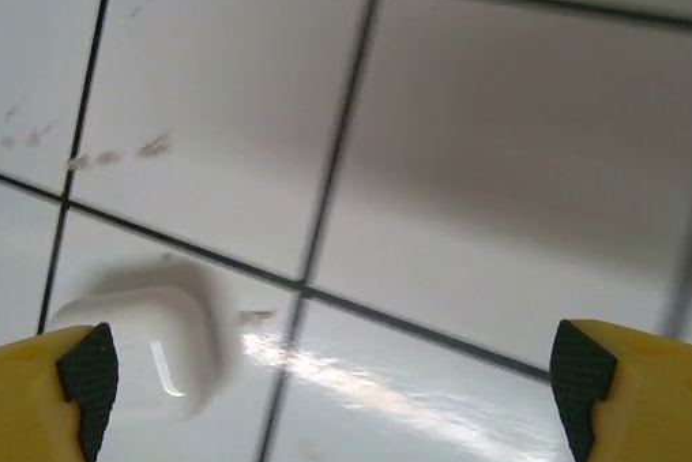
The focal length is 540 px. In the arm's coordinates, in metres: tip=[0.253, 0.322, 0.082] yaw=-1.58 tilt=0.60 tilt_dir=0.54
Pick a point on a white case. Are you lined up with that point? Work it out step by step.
White case: at (150, 344)
Going straight down, the gripper lands at: (411, 275)
Gap right in the picture: about -0.091 m
Gap up in the picture: about -0.027 m
Picture right, in the arm's axes = (cos(yaw), sin(yaw)) = (cos(-1.58), sin(-1.58)) = (-0.009, -1.000)
Picture up, in the arm's axes = (-sin(yaw), cos(yaw)) = (1.000, -0.009)
Move = gap right * picture right + gap up * picture up = -0.091 * (-0.009, -1.000) + (-0.027) * (1.000, -0.009) = (-0.026, 0.091) m
Target = tip + move = (0.253, 0.322) + (-0.026, 0.091) = (0.227, 0.413) m
Distance to move = sqrt((-0.026)^2 + 0.091^2) = 0.095 m
Lined up (within 0.02 m)? 0.095 >= 0.02, so no
